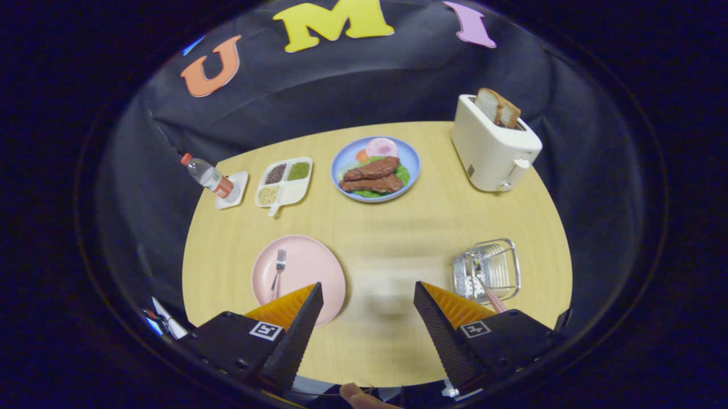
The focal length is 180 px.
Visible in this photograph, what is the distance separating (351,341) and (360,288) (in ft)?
0.406

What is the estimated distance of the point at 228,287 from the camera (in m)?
0.303

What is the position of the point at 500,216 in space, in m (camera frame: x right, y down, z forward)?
(0.282, 0.020, 0.318)

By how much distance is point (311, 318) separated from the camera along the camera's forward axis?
9.9 centimetres

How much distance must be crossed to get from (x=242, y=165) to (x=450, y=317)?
2.399 ft

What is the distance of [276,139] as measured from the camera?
620 mm

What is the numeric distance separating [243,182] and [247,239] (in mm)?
222

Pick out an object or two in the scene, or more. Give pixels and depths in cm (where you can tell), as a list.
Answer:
- bench (387,227): 34.7 cm
- wire cutlery holder (488,270)
- blue food plate (410,160): 40.8 cm
- fork (279,269): 31.7 cm
- pink-handled utensil (490,293)

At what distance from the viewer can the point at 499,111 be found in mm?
228

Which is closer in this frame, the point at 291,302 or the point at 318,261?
the point at 291,302

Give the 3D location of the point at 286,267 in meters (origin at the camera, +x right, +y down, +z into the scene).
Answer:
(-0.164, 0.135, 0.320)

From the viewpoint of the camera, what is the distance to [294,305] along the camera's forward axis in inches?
3.82

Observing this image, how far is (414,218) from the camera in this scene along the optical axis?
13.68 inches

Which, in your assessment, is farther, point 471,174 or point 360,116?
point 360,116

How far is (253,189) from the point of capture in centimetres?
45.6

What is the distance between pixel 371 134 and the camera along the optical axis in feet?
1.649

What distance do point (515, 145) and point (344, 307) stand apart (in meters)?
0.430

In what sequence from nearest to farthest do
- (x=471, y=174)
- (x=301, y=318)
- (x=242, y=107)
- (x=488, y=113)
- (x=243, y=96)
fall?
(x=301, y=318)
(x=488, y=113)
(x=471, y=174)
(x=243, y=96)
(x=242, y=107)
